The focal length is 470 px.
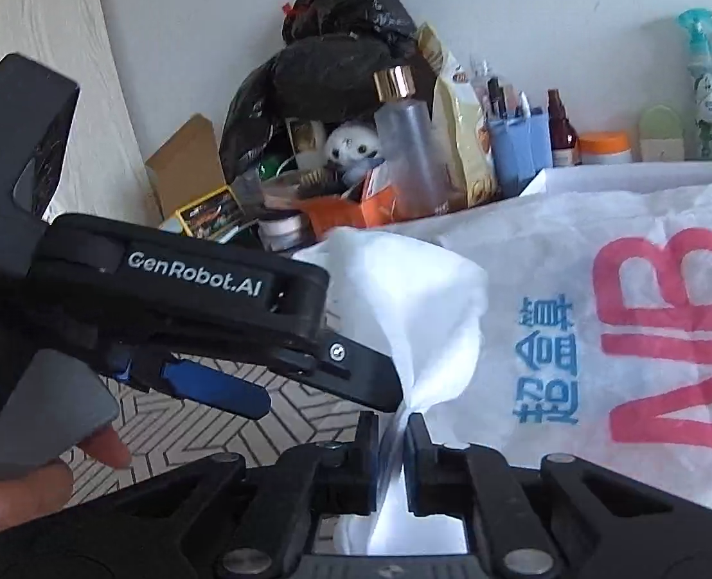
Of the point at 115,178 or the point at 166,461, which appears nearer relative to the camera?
the point at 166,461

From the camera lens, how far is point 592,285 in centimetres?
28.0

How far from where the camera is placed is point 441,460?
0.096 meters

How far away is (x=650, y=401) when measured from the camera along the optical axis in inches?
7.86

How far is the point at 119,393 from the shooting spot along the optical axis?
0.387m

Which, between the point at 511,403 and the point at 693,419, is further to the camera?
the point at 511,403

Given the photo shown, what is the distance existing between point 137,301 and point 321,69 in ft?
1.617

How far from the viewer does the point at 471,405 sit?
0.805 feet

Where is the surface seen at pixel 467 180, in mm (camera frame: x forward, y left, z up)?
(477, -113, 112)

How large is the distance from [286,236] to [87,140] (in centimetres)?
69.0

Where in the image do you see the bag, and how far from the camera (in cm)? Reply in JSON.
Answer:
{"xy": [674, 315], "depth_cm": 23.6}

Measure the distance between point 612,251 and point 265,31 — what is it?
27.82 inches

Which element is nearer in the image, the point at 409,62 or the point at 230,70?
the point at 409,62

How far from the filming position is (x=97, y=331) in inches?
5.41

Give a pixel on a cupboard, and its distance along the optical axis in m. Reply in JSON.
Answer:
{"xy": [32, 26], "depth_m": 0.776}

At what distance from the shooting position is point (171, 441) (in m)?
0.300

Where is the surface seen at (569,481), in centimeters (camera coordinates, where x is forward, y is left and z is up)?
(7.4, -3.7, -3.4)

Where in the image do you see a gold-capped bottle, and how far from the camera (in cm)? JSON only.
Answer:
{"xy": [411, 148], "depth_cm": 47.8}

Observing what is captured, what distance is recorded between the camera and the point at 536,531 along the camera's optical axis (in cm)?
6.0

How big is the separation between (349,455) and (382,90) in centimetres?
43.1
